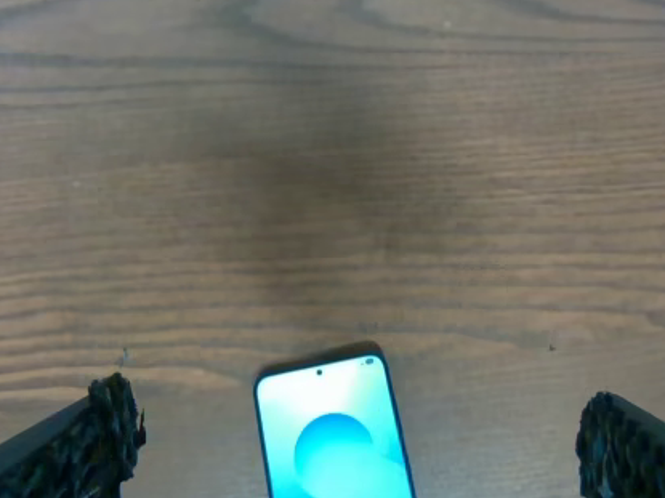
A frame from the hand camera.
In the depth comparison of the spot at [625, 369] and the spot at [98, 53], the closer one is the spot at [625, 369].
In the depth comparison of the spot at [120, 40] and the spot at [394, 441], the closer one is the spot at [394, 441].
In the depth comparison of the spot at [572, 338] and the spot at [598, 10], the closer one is the spot at [572, 338].
